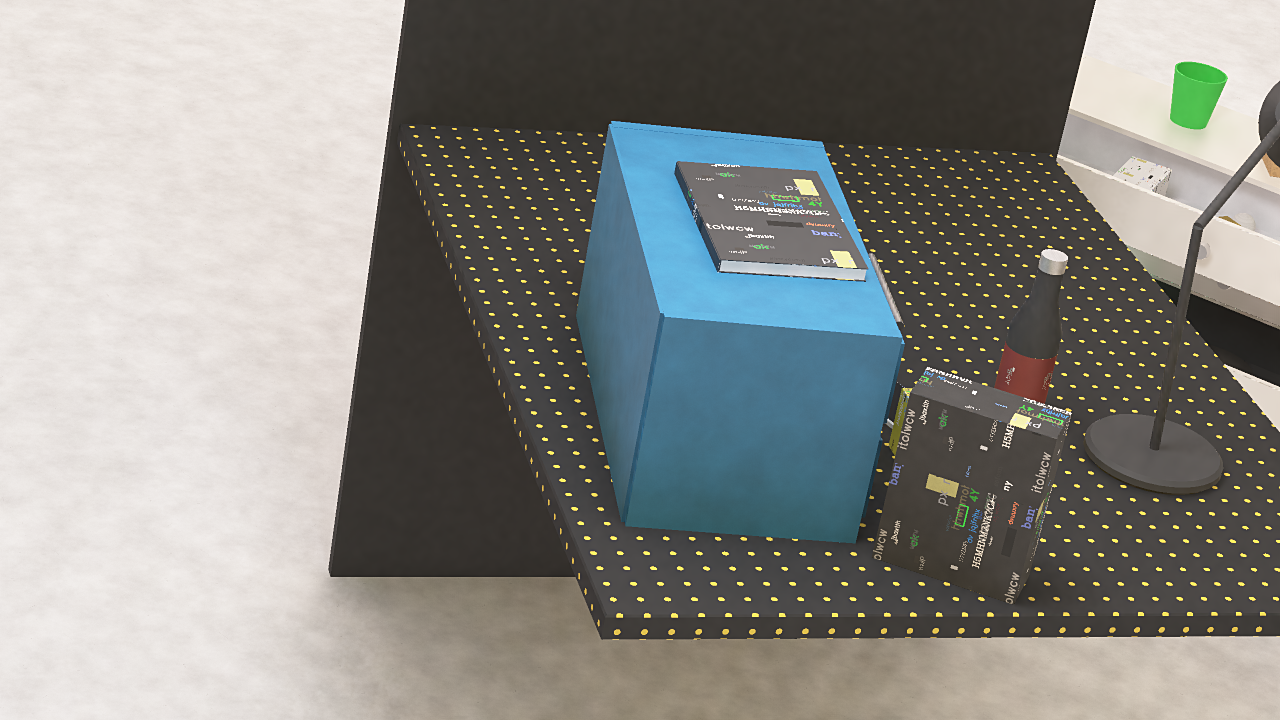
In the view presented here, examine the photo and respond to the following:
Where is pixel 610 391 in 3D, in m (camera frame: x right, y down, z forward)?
(-0.032, 0.034, 3.318)

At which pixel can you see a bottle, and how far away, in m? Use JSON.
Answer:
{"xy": [1035, 334], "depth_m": 3.413}

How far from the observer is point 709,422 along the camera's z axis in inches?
123.43

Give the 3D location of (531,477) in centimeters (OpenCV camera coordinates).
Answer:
(-15.4, 16.6, 431.5)

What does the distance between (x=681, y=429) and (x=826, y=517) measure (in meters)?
0.195

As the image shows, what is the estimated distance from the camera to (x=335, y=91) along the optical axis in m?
5.807

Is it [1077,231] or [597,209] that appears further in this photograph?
[1077,231]

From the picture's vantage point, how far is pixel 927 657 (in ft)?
14.379

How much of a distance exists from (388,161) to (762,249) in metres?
0.937

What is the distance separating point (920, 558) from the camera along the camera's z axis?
3.188m

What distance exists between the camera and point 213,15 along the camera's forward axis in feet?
19.804

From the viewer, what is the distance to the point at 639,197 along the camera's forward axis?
331.1 centimetres

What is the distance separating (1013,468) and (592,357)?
565mm

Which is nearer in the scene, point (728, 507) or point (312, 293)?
point (728, 507)

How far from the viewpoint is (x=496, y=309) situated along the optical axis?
356.9 centimetres

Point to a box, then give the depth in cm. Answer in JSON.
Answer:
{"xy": [970, 484], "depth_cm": 313.3}

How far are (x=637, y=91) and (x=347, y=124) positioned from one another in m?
1.720

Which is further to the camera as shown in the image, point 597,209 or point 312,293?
point 312,293

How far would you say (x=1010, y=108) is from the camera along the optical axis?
4208 mm
